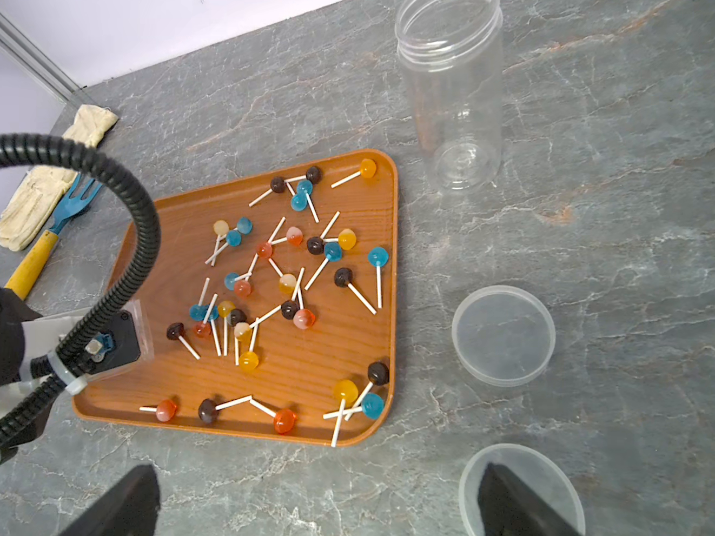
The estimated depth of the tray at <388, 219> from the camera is 28.9 centimeters.
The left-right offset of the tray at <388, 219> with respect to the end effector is 5.5 centimeters right.
